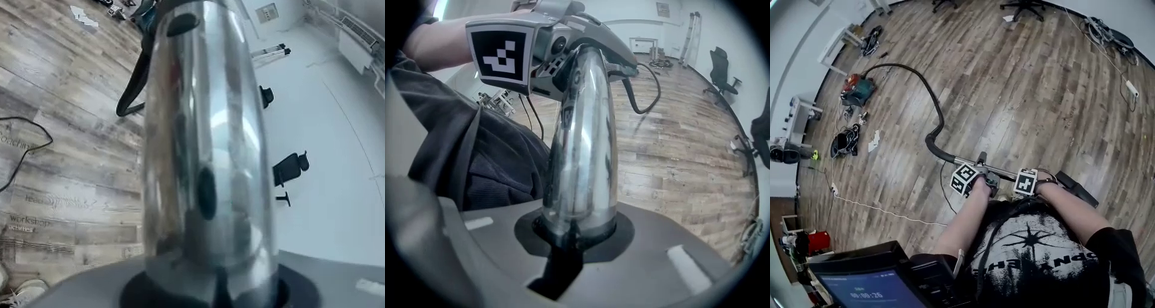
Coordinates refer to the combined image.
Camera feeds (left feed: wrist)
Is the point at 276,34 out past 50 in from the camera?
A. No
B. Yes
B

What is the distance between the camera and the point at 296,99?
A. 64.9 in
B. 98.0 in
B

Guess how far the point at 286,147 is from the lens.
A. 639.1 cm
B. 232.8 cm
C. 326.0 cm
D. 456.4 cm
B

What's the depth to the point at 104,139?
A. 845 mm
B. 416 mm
A

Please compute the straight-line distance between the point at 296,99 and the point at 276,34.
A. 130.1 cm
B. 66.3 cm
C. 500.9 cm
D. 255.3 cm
D

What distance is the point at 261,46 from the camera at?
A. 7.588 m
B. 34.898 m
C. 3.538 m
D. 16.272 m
C

